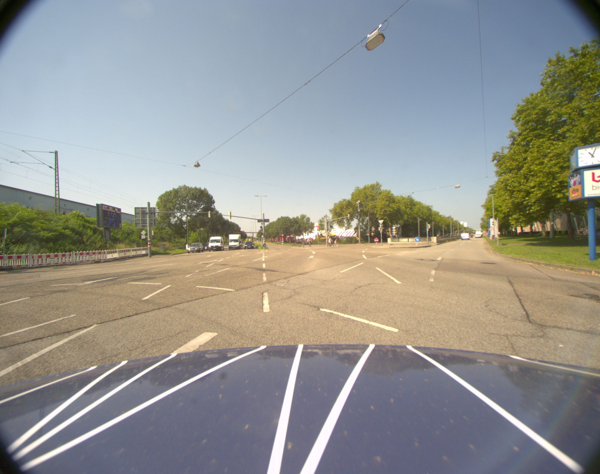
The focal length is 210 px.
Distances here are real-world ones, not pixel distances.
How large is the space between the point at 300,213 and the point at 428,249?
1869 inches

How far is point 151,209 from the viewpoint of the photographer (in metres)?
24.9

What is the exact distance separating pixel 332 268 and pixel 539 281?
7205 millimetres

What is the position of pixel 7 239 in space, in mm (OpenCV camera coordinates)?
(-23703, 51, 16973)

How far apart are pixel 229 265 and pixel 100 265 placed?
14.2m

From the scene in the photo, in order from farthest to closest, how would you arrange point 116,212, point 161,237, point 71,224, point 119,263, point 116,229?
point 161,237 → point 116,229 → point 116,212 → point 71,224 → point 119,263

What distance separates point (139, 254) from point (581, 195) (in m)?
36.3

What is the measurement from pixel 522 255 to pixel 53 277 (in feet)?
92.0

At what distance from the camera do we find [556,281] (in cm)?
729

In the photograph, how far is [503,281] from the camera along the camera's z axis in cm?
726

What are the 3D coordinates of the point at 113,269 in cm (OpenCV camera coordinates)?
(-1265, 205, 1419)

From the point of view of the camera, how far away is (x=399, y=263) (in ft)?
36.9

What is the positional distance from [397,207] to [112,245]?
55.3 m

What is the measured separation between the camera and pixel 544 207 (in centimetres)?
2203

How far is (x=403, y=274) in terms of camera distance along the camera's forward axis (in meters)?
8.48

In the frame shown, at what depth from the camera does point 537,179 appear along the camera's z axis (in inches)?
661

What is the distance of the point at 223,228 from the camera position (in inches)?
3145

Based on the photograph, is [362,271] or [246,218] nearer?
[362,271]

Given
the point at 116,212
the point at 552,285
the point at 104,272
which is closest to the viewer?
the point at 552,285

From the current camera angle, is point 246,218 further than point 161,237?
No

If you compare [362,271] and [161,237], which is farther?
[161,237]

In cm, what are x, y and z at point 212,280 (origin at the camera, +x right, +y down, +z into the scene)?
(-341, 158, 808)

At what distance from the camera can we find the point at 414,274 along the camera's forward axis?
8.43 metres
